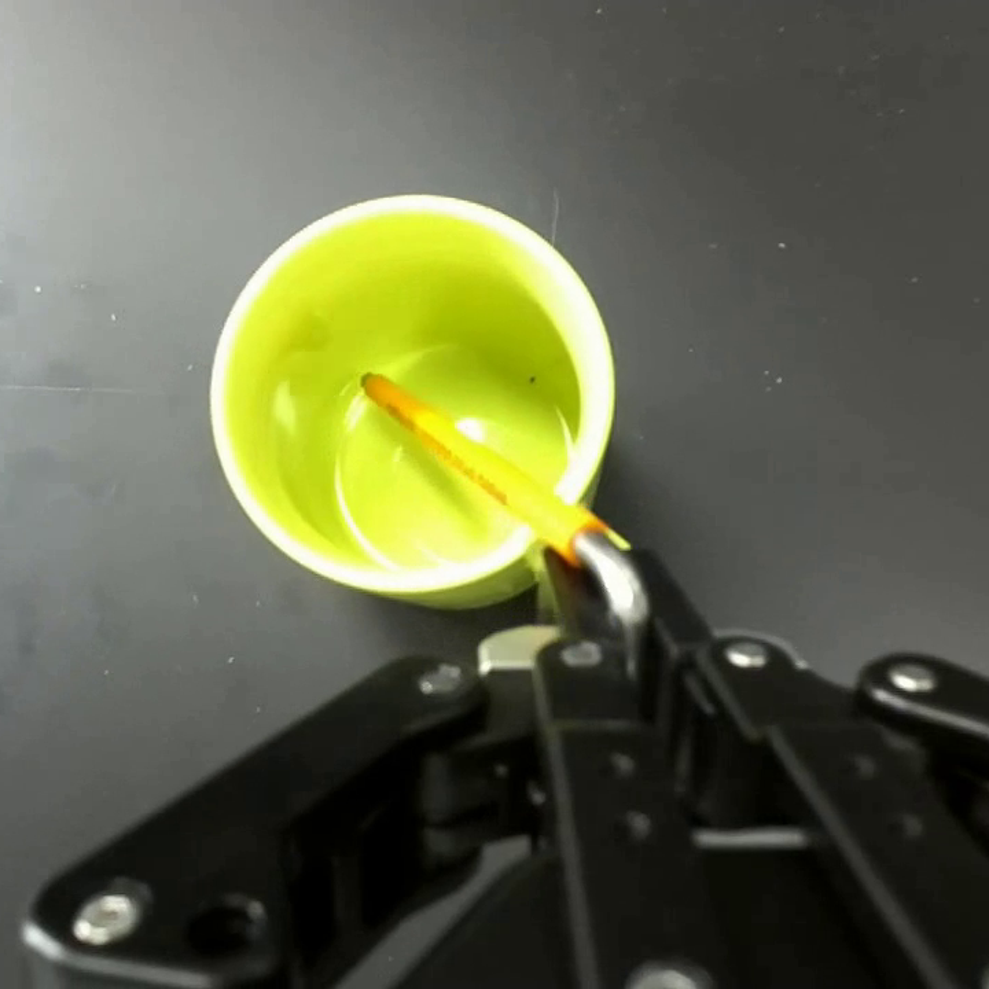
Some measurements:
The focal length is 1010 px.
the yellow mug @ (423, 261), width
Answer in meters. 0.085 m
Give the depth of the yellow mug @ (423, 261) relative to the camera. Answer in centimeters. 23.9 cm
